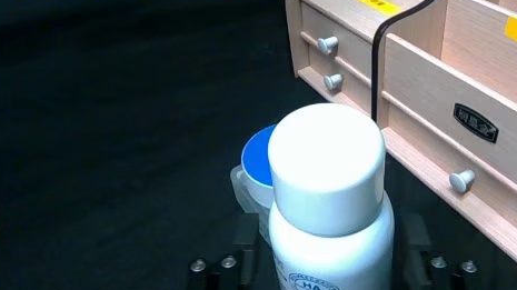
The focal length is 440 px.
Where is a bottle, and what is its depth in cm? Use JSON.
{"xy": [330, 225], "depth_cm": 12.6}
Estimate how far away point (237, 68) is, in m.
0.430
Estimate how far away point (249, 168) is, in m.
0.244
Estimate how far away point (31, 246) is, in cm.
28.2
